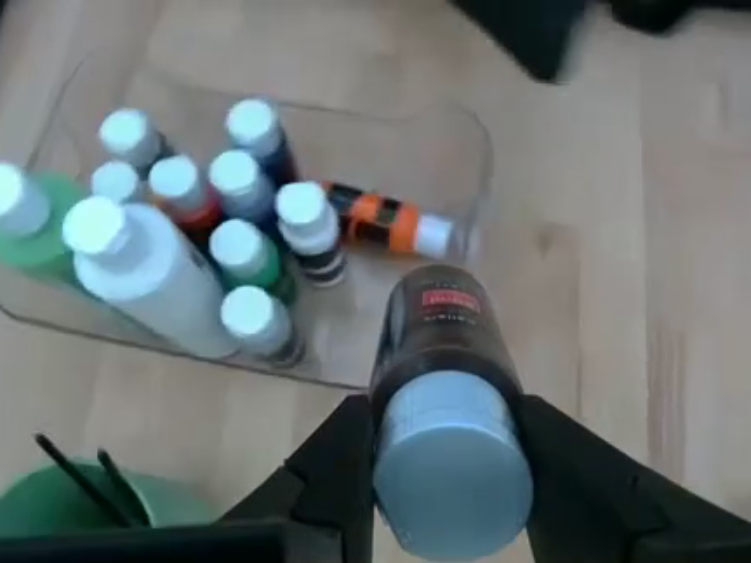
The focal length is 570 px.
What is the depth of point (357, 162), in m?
0.418
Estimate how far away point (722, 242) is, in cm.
39.6
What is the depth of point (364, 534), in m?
0.065
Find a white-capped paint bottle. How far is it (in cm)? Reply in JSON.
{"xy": [139, 266], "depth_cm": 24.1}
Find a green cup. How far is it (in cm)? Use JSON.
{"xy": [44, 506], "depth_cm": 25.8}
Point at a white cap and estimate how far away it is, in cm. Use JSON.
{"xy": [4, 200], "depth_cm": 23.2}
